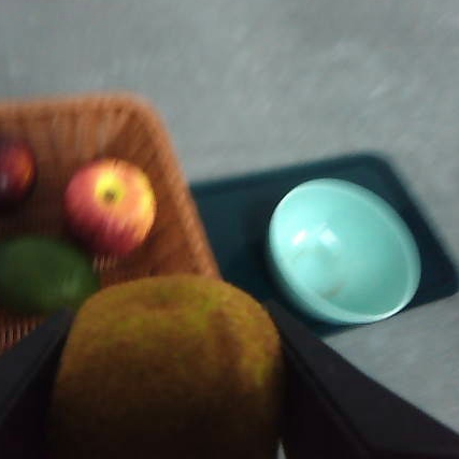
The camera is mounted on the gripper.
Which of the green fruit @ (32, 273) or the red-and-yellow apple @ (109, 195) does not have the other one to its left, from the camera's view?
the green fruit
So that the arms' paths don't cross, which object should the left-hand arm in the image handle, the green fruit @ (32, 273) or the red-and-yellow apple?
the green fruit
